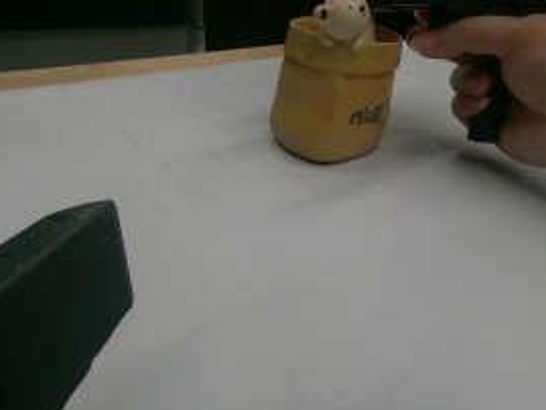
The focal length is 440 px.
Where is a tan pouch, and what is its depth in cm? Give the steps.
Location: (335, 86)
Opposite edges: (320, 160), (344, 43)
Span in the image = √((344 - 320)² + (160 - 43)²) = 119 px
Physical span ≈ 7.1 cm
Depth = focal length × physical span / span in the image = 440 × 7.1 / 119 = 26.3 cm
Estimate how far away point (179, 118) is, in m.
0.321
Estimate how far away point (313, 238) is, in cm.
22.8
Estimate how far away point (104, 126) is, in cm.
29.4
